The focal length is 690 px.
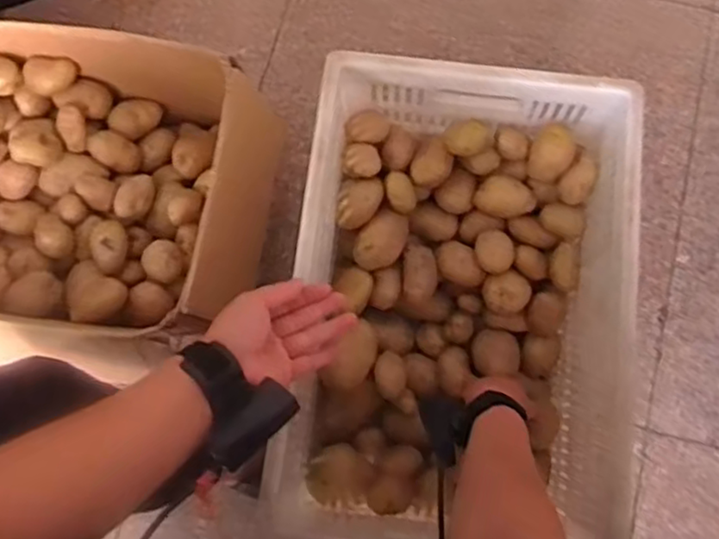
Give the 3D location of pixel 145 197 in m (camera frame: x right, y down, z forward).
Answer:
(-0.267, -0.089, 0.860)

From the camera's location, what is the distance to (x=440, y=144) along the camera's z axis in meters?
0.793

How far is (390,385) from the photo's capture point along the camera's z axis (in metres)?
0.821

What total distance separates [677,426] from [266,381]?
23.83 inches

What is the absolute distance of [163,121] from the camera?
94.3cm

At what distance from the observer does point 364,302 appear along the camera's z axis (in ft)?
2.713

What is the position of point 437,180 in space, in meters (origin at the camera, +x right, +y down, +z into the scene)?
(0.090, -0.103, 0.789)

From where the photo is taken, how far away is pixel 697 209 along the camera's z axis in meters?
0.963

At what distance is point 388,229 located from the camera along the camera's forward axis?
2.639 feet

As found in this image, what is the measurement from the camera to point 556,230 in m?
0.791

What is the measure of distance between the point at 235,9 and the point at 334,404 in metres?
0.614

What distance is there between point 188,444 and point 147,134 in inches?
21.10

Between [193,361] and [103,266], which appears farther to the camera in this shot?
[103,266]

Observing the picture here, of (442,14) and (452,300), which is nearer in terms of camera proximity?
(452,300)

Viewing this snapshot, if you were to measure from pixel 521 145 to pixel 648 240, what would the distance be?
0.988 ft

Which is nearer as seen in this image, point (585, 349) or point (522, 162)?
point (585, 349)

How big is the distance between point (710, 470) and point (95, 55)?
962 millimetres

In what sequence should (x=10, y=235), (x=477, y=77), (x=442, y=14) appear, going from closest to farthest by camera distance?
(x=477, y=77) < (x=10, y=235) < (x=442, y=14)

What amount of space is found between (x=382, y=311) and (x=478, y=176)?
8.11 inches

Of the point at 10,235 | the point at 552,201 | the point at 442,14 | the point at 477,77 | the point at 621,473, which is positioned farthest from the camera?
the point at 442,14

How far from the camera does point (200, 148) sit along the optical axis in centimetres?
87.3

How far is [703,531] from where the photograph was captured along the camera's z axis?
0.878 m

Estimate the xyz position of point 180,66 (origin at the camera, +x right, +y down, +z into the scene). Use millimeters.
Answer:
(-234, -265, 898)
